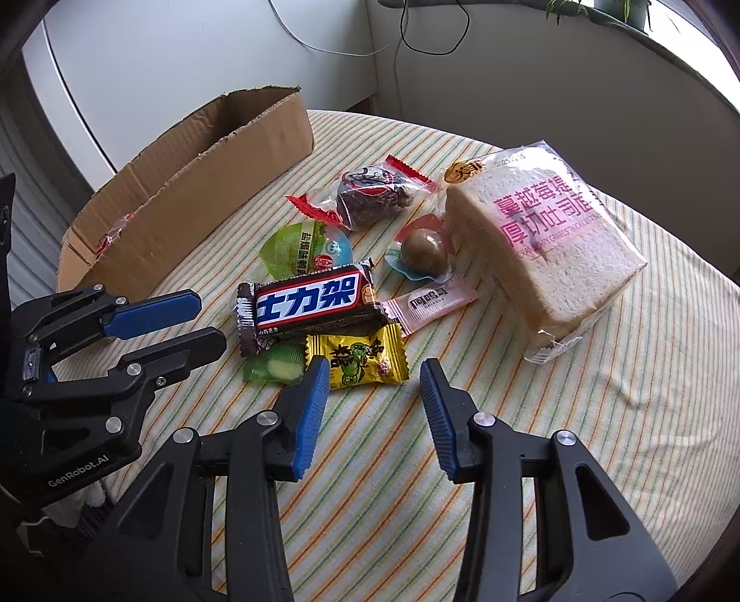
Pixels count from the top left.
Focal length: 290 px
- If the image centre were the origin and the x-axis pointed right, would the box near (212, 161)'s x value be positive or negative?
[A] positive
[B] negative
- B
- Would you need to subtract from the box near (212, 161)'s x-coordinate to reach the centre's x?
[A] yes
[B] no
- B
